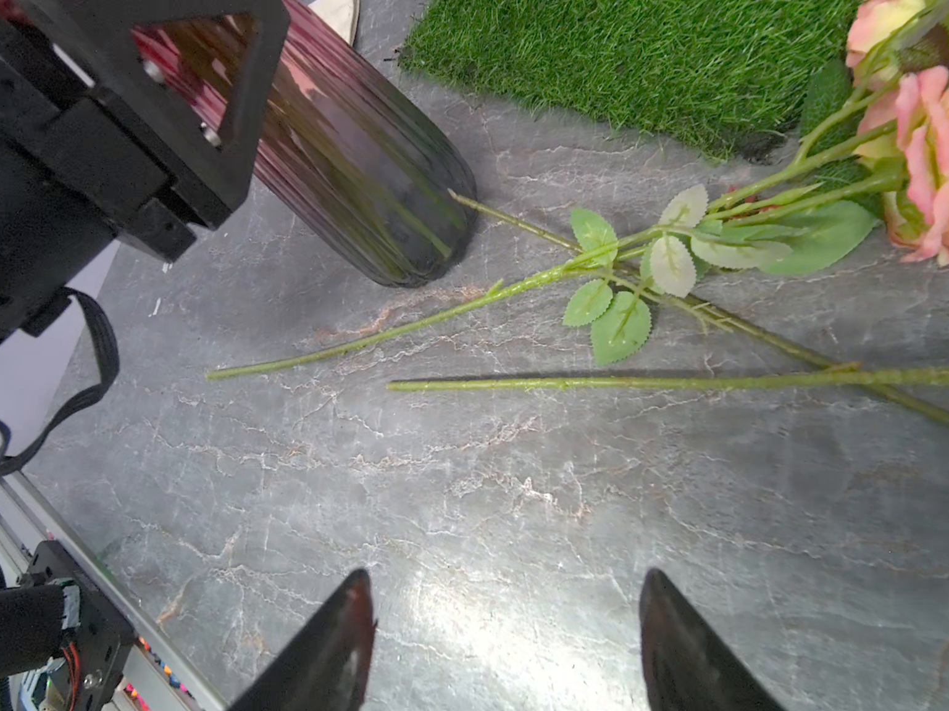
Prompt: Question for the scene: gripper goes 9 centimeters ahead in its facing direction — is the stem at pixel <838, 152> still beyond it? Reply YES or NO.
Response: YES

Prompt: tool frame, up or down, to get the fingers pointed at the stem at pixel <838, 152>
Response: Up

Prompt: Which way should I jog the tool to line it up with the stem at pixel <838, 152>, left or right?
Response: Right

